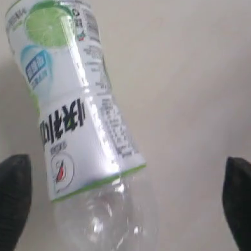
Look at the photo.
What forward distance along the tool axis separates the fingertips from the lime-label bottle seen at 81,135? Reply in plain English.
Along the tool axis, the lime-label bottle seen at 81,135 sits beyond the tool tip by 75 mm.
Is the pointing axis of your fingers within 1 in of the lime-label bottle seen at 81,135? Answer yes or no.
no
